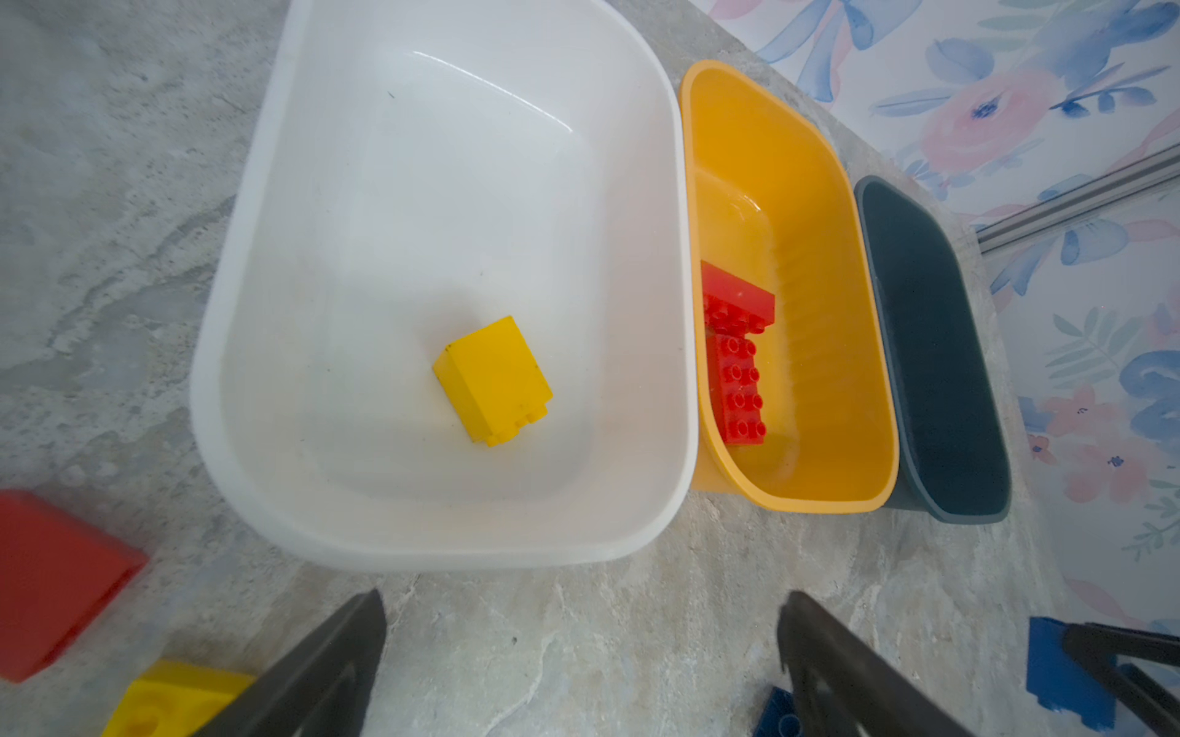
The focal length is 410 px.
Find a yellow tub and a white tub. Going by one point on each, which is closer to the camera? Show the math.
Yellow tub: at (828, 255), depth ≈ 30.1 cm
White tub: at (288, 222), depth ≈ 13.7 cm
Comparison: 13.7 < 30.1
Closer to the camera: white tub
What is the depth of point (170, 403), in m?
0.145
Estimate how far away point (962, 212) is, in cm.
63.6
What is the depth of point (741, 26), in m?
0.420
